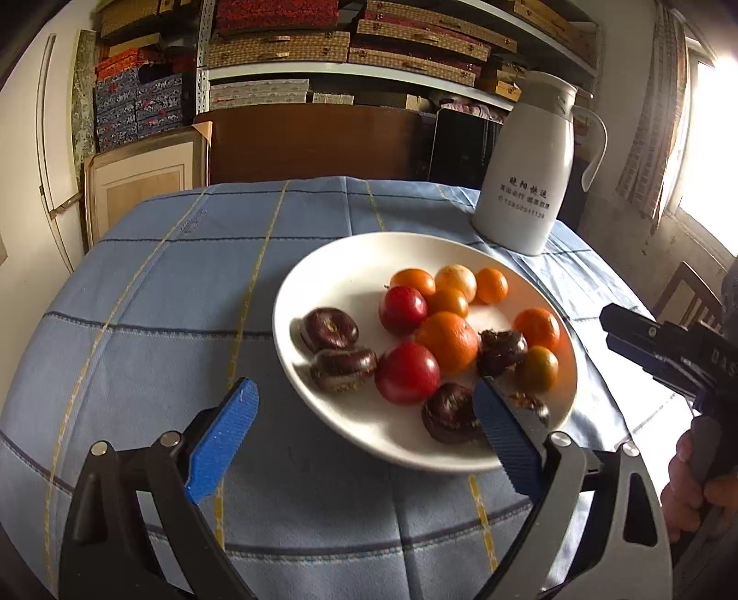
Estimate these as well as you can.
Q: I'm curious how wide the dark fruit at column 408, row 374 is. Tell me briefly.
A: 3.9 cm wide.
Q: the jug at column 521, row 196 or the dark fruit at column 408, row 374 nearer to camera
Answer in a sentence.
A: The closer one is the dark fruit.
